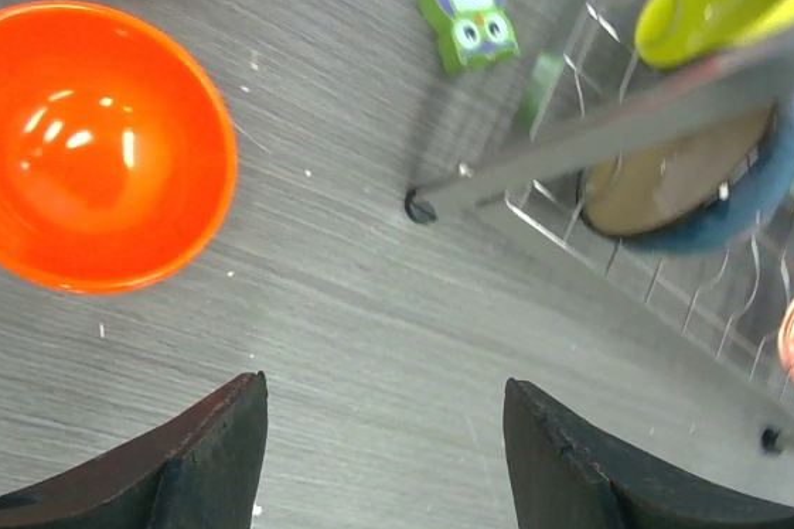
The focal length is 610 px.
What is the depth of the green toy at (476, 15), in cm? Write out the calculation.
Real size ≈ 4.8 cm
Opposite edges: (431, 26), (504, 9)
Size in the image = √((504 - 431)² + (26 - 9)²) = 75 px
Depth = focal length · real size / size in the image = 610 · 4.8 / 75 = 39.0 cm
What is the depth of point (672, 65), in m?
0.394
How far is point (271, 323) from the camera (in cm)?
33.6
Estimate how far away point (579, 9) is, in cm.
42.5
